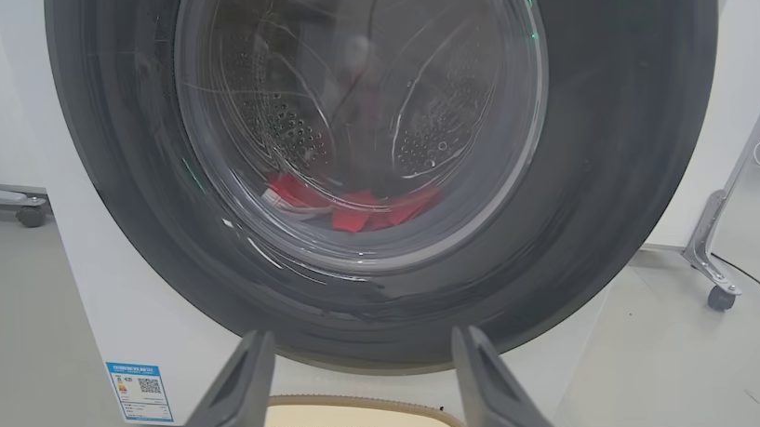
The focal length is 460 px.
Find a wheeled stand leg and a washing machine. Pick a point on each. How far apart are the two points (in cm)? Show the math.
Wheeled stand leg: at (696, 252), depth ~ 102.7 cm
Washing machine: at (366, 124), depth ~ 42.3 cm
Difference in the image plane ~ 77.3 cm
Depth difference = 102.7 - 42.3 = 60.4 cm
Straight-line distance = sqrt(difference in the image plane**2 + depth difference**2) = sqrt(77.3**2 + 60.4**2) = 98.1 cm
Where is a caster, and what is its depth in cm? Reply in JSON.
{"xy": [721, 299], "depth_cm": 93.3}
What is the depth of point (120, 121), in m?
0.345
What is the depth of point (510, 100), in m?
0.367
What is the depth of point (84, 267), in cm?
44.5
